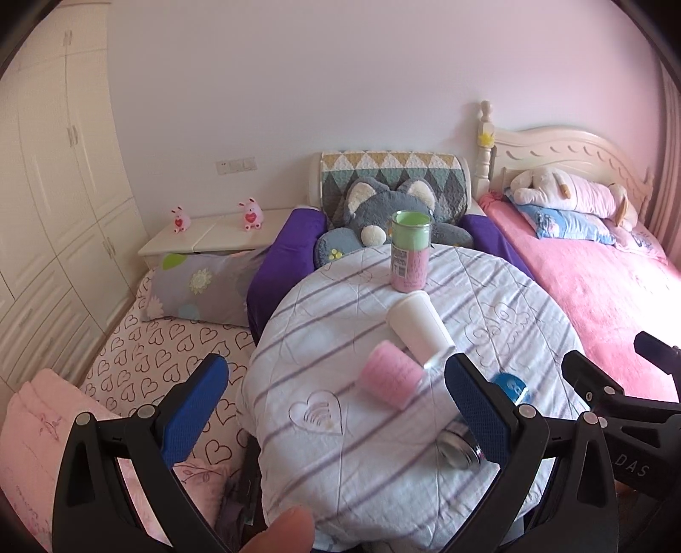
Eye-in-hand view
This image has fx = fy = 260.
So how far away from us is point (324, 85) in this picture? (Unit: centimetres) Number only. 100.4
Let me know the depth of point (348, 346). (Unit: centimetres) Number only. 37.4
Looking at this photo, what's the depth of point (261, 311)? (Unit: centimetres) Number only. 74.4
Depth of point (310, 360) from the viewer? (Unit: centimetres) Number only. 36.0
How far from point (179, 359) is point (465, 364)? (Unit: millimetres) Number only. 1070
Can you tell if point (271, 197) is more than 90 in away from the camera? Nope.
